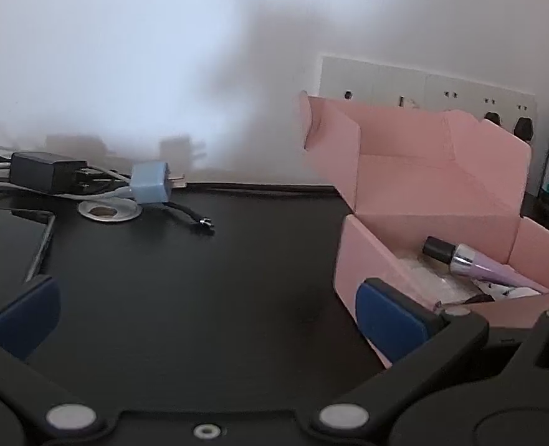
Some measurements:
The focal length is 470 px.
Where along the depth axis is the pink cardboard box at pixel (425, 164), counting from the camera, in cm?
42.9 centimetres

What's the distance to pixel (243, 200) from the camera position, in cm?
48.9 centimetres

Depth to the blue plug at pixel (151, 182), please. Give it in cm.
40.5 centimetres

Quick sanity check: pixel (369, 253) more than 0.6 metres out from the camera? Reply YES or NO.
NO

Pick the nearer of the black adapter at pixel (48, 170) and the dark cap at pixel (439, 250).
the dark cap

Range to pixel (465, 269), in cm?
31.3 centimetres

